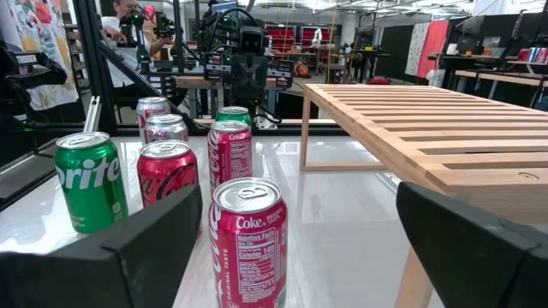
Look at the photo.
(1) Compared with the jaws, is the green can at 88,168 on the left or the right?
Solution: left
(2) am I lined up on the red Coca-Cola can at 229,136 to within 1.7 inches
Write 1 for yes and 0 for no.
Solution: 0
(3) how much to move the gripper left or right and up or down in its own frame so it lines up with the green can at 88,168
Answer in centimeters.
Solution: 22.4 centimeters to the left, 7.3 centimeters down
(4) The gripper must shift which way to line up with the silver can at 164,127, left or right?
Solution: left
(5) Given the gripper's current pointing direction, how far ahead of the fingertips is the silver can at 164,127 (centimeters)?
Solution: 30.5 centimeters
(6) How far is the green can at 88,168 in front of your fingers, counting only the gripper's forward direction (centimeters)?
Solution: 19.7 centimeters
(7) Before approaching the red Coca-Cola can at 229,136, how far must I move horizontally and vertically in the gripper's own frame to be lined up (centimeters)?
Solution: 7.1 centimeters to the left, 5.8 centimeters down
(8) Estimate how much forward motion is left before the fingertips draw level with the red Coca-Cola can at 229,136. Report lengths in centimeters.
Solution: 27.3 centimeters
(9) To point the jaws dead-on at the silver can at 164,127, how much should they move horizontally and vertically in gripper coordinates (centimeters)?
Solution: 17.2 centimeters to the left, 5.5 centimeters down
